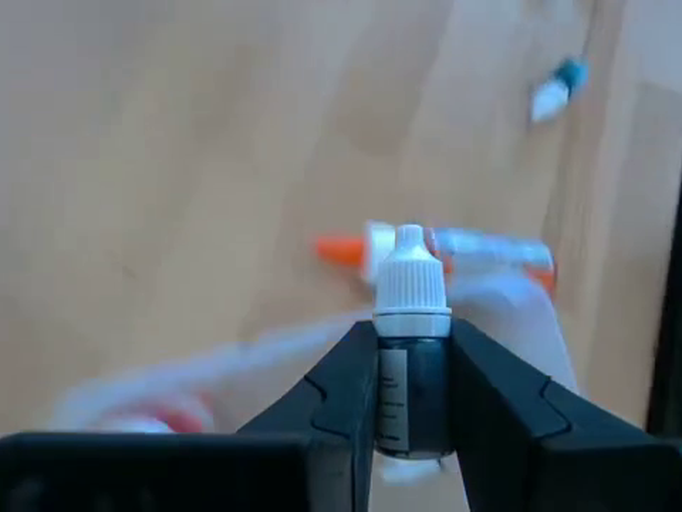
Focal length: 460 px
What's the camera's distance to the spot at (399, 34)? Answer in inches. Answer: About 11 inches.
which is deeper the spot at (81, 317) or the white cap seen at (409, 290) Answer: The spot at (81, 317).
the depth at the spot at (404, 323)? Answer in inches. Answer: About 4 inches.
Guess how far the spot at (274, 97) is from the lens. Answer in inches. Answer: About 10 inches.
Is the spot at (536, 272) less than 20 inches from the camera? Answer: Yes.
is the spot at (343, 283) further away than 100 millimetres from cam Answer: Yes.
